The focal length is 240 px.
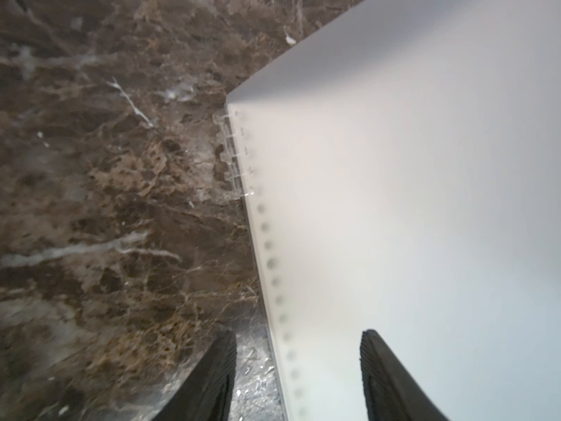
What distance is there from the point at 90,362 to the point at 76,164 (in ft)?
0.256

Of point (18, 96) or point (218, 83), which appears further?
point (218, 83)

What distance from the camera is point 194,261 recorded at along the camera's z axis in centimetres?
12.2

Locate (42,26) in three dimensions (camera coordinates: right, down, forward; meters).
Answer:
(-0.101, -0.074, 0.108)

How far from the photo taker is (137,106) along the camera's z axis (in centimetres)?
11.9

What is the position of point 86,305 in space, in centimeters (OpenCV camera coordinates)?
(-8.1, 3.7, 10.5)

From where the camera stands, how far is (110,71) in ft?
0.381

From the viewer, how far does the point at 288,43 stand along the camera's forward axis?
15.6 centimetres

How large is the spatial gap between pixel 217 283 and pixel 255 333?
0.034m

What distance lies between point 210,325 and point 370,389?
0.258ft

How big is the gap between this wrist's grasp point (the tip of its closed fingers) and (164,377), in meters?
0.066

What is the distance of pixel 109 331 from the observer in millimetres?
107

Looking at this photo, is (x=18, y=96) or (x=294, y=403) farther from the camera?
(x=294, y=403)

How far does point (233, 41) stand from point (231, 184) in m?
0.080

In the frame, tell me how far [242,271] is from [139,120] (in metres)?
0.087

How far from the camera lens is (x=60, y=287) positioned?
0.337ft

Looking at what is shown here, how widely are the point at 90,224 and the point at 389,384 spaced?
128 millimetres

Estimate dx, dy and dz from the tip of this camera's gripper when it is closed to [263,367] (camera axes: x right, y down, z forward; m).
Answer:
(-0.016, 0.030, 0.035)

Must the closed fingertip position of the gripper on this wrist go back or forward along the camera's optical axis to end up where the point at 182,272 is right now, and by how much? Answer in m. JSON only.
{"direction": "forward", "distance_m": 0.025}

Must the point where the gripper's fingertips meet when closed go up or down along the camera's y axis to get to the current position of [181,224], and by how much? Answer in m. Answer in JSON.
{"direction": "up", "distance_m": 0.044}

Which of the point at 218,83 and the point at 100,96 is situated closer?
the point at 100,96

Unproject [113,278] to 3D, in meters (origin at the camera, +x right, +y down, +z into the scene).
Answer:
(-0.073, 0.028, 0.110)

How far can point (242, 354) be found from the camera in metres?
0.127

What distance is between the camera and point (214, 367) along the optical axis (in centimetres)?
7.6

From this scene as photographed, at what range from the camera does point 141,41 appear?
4.81 inches
